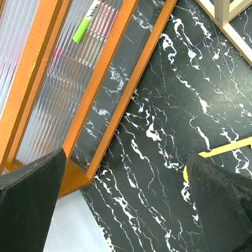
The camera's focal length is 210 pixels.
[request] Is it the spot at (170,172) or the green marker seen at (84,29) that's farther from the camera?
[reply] the spot at (170,172)
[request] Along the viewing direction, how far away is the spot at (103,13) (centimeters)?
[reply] 33.5 centimeters
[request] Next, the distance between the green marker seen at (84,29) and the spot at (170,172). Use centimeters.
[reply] 33.2 centimeters
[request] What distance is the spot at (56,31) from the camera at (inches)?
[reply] 14.8 inches
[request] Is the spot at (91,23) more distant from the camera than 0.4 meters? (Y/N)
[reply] N
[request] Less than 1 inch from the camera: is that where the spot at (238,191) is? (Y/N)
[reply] N
